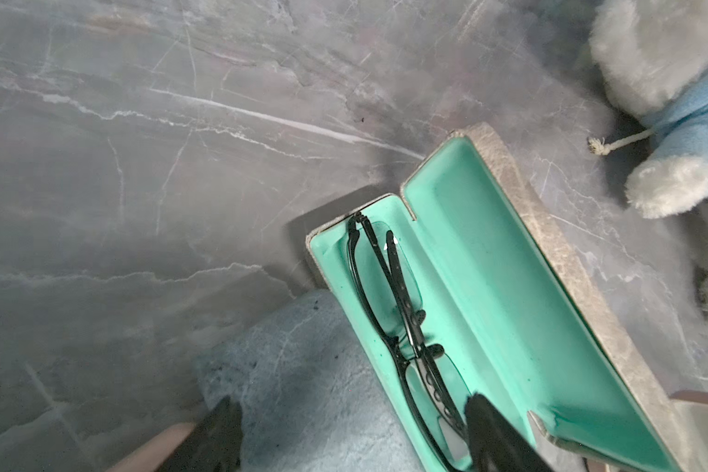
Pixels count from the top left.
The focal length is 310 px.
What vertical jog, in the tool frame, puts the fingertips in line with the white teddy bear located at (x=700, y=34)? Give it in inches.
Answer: The up/down offset of the white teddy bear located at (x=700, y=34) from the tool axis, in the end effector's frame, is 4.2 in up.
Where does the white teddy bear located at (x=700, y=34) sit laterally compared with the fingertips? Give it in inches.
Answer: 9.6 in right to line up with the white teddy bear located at (x=700, y=34).
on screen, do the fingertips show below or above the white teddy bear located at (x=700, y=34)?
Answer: The fingertips appear below the white teddy bear located at (x=700, y=34) in the picture.
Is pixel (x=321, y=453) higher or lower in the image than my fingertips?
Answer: In the image, pixel (x=321, y=453) appears lower than the fingertips.
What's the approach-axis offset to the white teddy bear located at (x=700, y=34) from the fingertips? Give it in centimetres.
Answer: I'd say 19.9 cm.
